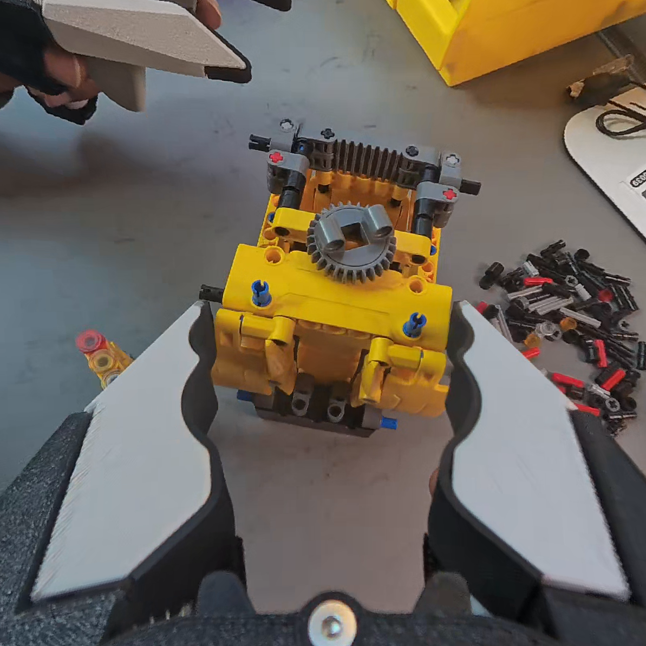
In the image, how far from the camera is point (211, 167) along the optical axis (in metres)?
0.281

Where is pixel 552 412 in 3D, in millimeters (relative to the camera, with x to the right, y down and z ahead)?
(47, 18, 86)

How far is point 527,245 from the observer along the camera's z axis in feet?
0.873

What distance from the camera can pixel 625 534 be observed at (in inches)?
2.47

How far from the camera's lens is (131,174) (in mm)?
277

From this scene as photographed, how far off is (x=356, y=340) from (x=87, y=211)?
0.677ft

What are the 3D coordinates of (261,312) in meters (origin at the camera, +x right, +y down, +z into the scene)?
(-0.019, -0.003, 0.138)

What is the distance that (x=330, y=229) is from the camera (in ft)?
0.438

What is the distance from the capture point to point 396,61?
32.4 cm

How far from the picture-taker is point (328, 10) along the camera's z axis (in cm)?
34.3

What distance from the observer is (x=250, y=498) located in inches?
8.07

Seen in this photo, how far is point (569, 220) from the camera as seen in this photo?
0.901ft

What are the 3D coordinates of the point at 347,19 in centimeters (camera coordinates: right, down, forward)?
(2.0, -22.6, 33.9)
